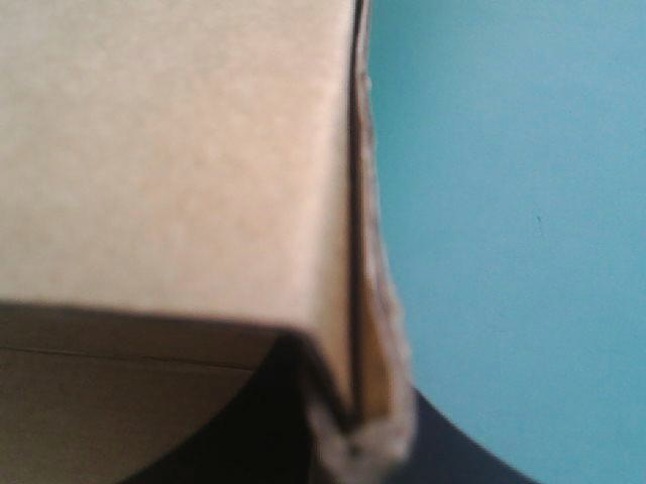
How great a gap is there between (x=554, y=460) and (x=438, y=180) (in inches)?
5.37

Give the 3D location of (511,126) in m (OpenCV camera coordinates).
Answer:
(0.105, -0.051, 0.277)

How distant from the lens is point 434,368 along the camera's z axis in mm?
217

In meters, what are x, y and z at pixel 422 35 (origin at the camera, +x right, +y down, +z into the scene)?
(0.064, -0.117, 0.321)

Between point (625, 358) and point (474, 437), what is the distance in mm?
72

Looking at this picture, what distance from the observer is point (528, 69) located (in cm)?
29.6

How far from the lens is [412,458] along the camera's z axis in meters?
0.066

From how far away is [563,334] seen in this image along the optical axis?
0.718ft

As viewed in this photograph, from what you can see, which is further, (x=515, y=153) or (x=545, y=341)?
(x=515, y=153)

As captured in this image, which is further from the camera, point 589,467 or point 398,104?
point 398,104

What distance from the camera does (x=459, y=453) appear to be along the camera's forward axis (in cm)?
6.7

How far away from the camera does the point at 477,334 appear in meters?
0.223

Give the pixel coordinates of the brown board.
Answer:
(173, 150)

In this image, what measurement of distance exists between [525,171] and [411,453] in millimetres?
223

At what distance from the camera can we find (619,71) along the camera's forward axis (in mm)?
288

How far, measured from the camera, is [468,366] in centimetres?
21.6

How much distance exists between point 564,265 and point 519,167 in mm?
58

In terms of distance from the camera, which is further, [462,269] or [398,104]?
[398,104]
